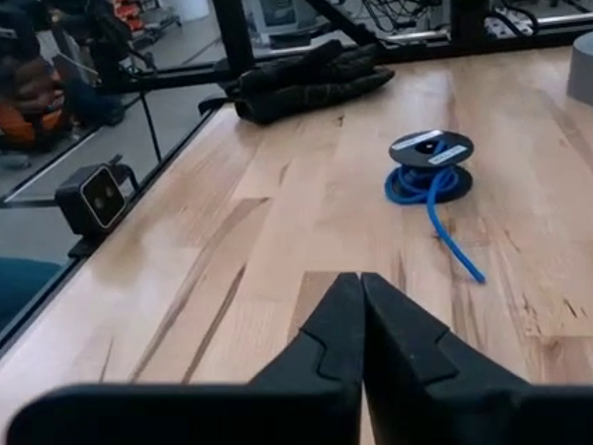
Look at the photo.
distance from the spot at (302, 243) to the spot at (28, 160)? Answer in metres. Just about 3.065 m.
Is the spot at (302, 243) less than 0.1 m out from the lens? No.
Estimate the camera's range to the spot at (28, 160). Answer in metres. About 2.872 m from the camera.
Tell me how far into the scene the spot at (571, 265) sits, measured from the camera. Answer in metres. That's 0.271 m.
